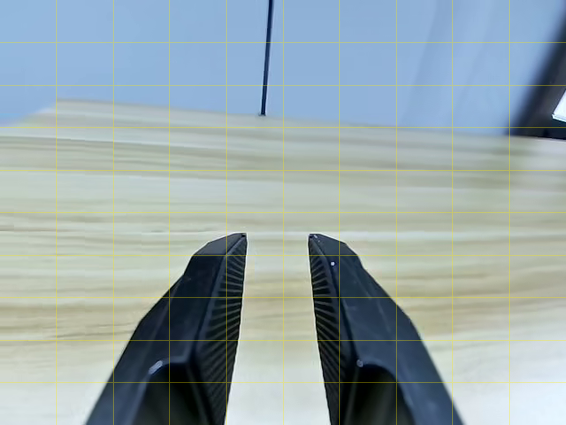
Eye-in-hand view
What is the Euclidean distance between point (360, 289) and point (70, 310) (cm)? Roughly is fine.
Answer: distance from point (360, 289) to point (70, 310) is roughly 22 centimetres
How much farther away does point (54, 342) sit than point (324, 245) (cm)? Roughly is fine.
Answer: The offset in depth of point (54, 342) relative to point (324, 245) is 9 centimetres.
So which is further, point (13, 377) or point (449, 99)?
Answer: Seen from the camera, of point (13, 377) and point (449, 99) the further one is point (449, 99).
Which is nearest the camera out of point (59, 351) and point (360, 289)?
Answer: For point (59, 351) versus point (360, 289), closer to the camera is point (360, 289).
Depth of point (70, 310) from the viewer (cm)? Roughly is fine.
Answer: The distance between the lens and point (70, 310) is 19 centimetres.
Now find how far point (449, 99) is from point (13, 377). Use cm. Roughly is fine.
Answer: A string stretched from point (13, 377) to point (449, 99) would measure 110 centimetres.
